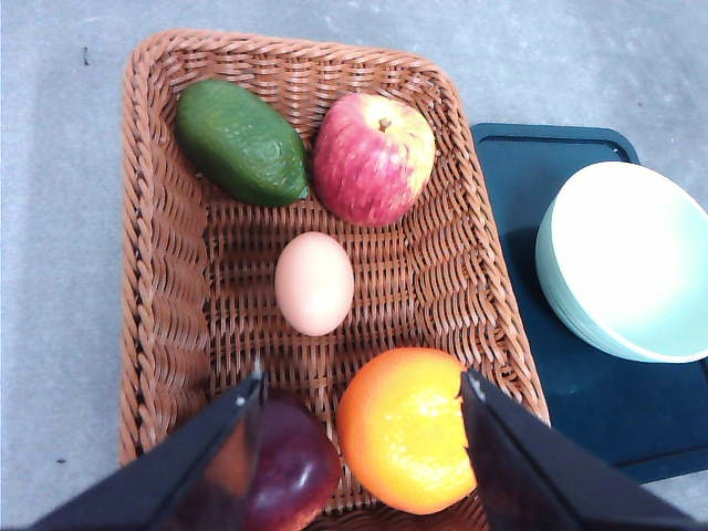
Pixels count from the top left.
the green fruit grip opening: 5cm
